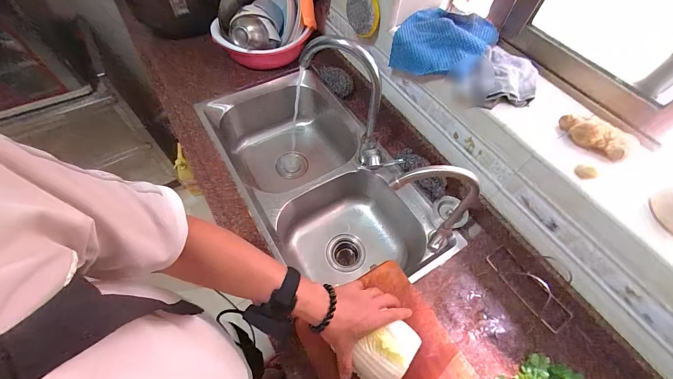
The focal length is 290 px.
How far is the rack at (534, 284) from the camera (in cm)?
57.1
